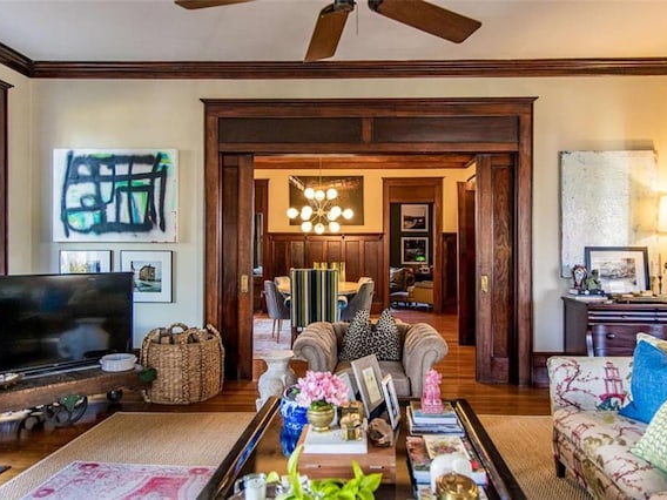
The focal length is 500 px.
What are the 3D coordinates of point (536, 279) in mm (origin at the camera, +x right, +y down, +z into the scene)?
(1856, 274, 4535)

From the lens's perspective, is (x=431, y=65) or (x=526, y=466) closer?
(x=526, y=466)

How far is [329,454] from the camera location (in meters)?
1.79

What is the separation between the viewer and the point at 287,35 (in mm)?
3989

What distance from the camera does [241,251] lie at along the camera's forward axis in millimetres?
4774

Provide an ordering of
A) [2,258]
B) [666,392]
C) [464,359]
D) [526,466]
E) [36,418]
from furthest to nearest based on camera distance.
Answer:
1. [464,359]
2. [2,258]
3. [36,418]
4. [526,466]
5. [666,392]

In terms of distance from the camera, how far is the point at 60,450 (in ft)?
10.4

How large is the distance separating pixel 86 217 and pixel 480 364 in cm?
390

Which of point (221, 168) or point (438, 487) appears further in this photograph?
point (221, 168)

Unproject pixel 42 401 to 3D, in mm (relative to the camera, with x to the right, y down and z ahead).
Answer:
(-1970, 1032, 3469)

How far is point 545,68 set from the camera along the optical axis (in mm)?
4470

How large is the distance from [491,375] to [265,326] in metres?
4.43

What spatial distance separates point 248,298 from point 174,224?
3.16ft

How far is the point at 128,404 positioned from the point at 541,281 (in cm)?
371

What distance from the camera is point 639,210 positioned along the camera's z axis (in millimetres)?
4381

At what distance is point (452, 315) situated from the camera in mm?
9260

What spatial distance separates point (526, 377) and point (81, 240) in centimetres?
426

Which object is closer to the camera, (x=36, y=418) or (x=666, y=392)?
(x=666, y=392)

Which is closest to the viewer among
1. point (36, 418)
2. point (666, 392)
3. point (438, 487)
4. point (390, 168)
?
point (438, 487)

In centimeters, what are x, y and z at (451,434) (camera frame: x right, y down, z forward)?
(52, 81, 218)

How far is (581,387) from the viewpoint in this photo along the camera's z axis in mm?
2566

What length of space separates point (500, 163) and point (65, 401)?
159 inches

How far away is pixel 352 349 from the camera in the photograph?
378 centimetres
